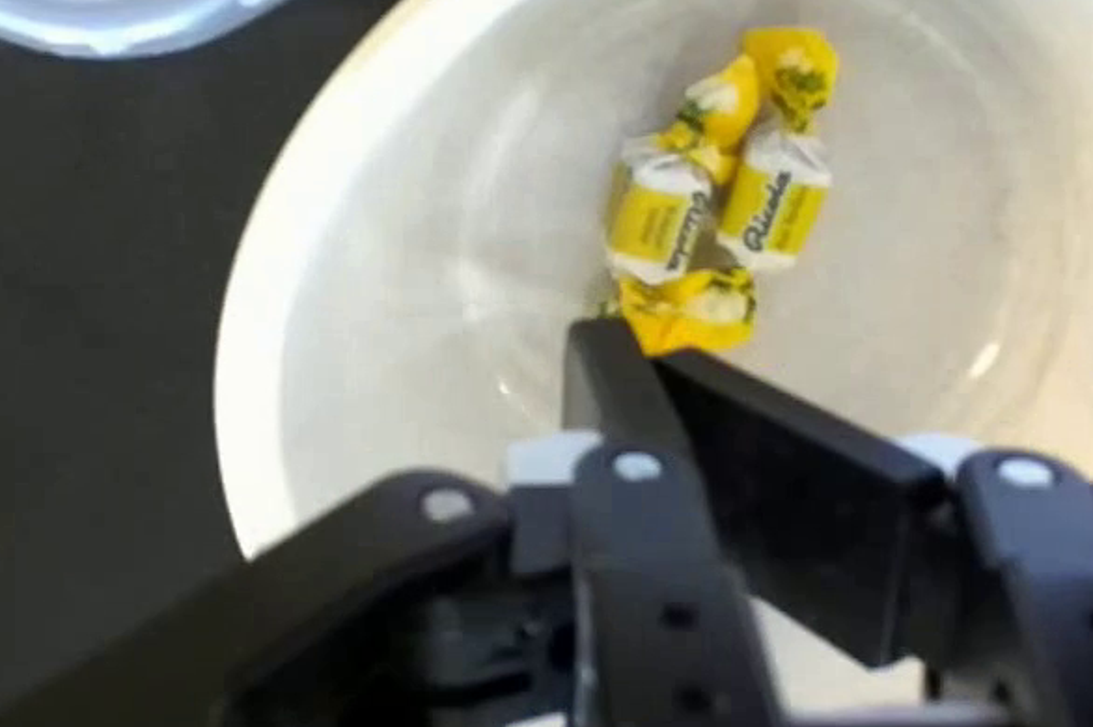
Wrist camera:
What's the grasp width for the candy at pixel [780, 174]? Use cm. approx. 1.5 cm
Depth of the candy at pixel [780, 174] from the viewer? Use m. approx. 0.221 m
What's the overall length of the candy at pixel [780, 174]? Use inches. approx. 0.9 in
